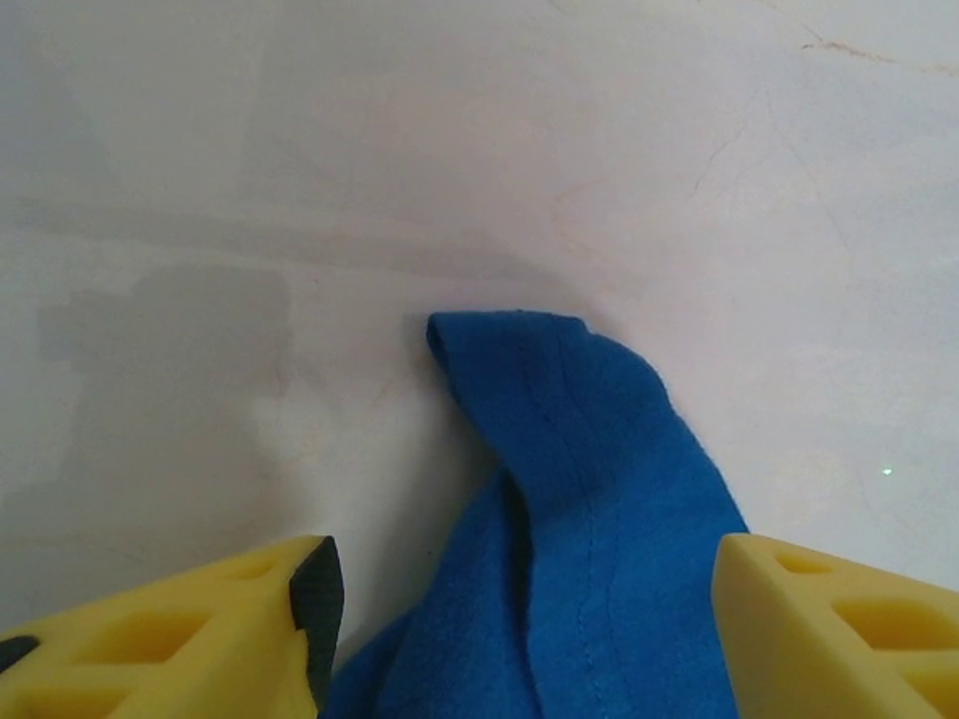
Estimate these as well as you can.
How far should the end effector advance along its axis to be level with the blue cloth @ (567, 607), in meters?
Approx. 0.013 m.
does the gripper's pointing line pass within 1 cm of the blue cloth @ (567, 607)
No.
